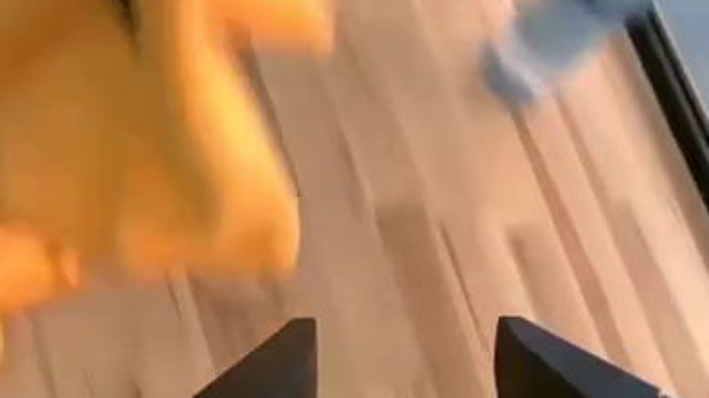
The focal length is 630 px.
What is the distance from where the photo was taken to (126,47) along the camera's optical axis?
0.138m

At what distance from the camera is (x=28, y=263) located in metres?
0.368

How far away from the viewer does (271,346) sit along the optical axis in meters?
0.090

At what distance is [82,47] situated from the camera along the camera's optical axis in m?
0.140

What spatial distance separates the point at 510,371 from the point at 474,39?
17.59 inches

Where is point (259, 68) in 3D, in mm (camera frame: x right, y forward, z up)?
(-68, 456, 93)

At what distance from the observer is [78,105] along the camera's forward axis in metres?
0.144

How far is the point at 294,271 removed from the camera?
0.414 m

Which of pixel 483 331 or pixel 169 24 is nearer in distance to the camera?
pixel 169 24

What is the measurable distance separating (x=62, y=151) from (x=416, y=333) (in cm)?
31.2

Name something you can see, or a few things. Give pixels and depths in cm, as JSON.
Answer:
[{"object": "hanging towel", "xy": [93, 101], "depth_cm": 14.3}]

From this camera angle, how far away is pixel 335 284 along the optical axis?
418mm

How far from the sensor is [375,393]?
40.1 centimetres

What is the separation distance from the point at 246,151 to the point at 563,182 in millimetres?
388

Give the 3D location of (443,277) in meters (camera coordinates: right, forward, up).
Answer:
(0.062, 0.438, -0.055)

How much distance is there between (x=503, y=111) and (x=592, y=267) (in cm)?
13.8

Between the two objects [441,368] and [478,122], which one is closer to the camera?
[441,368]

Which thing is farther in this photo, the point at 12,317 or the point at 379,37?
the point at 379,37
